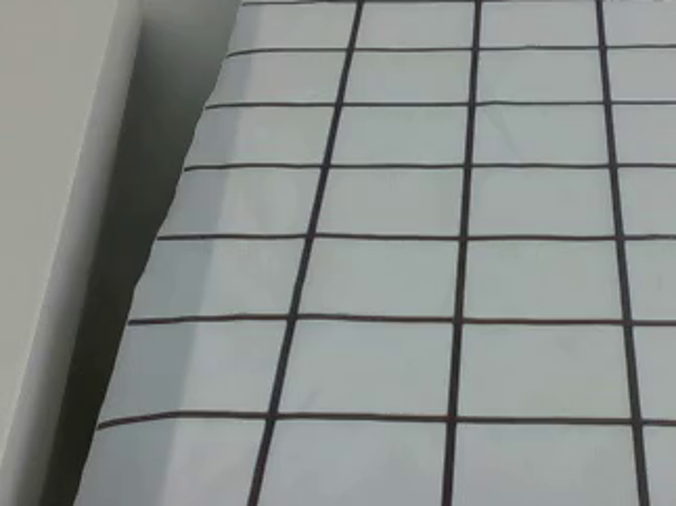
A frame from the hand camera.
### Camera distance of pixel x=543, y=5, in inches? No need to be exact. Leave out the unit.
21

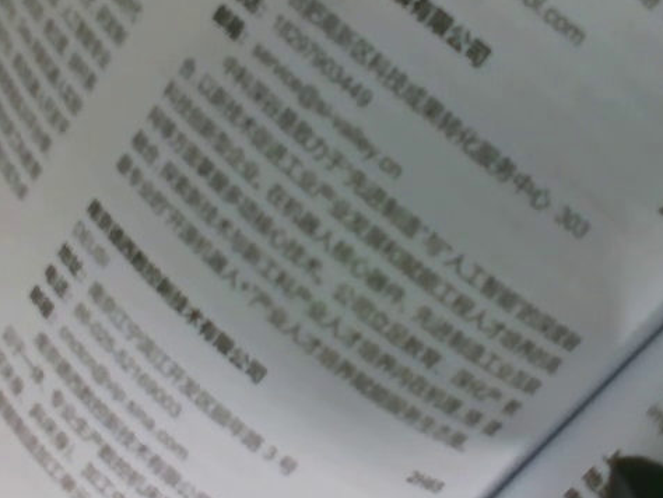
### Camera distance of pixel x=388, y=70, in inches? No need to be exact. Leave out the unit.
5

